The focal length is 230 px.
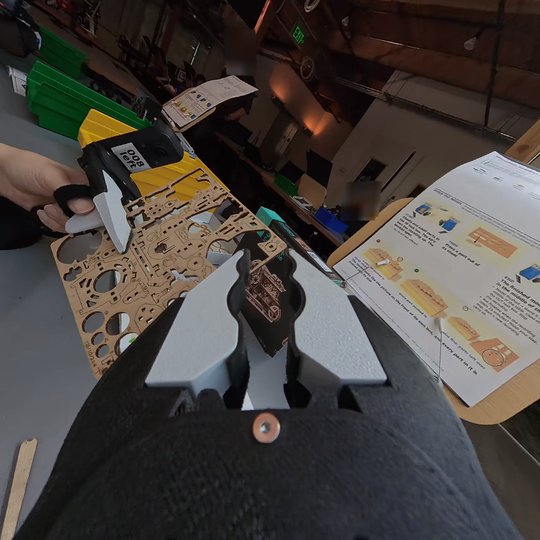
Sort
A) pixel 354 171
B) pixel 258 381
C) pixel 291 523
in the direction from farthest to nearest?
pixel 354 171 → pixel 258 381 → pixel 291 523

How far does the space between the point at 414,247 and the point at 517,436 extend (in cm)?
427.3

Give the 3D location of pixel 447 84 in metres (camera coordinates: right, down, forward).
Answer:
(2.863, -2.999, 3.658)

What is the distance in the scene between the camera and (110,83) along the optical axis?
124.5 centimetres

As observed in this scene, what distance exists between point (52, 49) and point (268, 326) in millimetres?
1565

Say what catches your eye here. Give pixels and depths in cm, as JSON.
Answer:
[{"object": "black kit box", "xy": [269, 298], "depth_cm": 37.8}, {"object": "printed sheet", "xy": [438, 277], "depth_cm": 37.7}, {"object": "grey table", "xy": [35, 292], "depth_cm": 25.1}, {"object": "wooden strip", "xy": [20, 482], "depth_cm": 15.3}]

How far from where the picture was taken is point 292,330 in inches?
3.11

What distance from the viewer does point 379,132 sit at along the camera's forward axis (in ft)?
14.879

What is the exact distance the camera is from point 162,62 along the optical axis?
13.965ft

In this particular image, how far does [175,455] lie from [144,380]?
0.025 meters

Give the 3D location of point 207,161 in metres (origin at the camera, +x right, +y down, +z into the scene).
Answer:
(-1.017, -1.754, 3.665)

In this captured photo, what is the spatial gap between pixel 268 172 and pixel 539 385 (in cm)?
269.7

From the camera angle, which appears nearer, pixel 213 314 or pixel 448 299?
pixel 213 314

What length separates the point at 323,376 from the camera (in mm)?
66

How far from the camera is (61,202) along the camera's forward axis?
226 millimetres

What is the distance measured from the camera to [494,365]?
1.023ft

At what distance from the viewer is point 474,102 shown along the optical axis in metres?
3.456

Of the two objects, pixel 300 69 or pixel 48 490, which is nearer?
pixel 48 490
